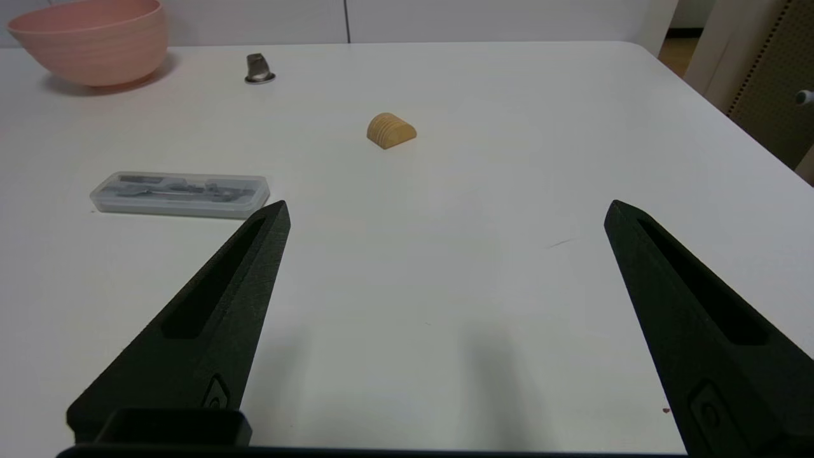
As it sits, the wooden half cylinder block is 20 millimetres tall.
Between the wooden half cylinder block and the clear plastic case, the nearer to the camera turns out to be the clear plastic case.
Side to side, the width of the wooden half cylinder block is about 34 millimetres.
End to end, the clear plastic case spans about 135 millimetres.
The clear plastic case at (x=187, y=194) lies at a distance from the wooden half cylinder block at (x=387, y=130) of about 166 millimetres.
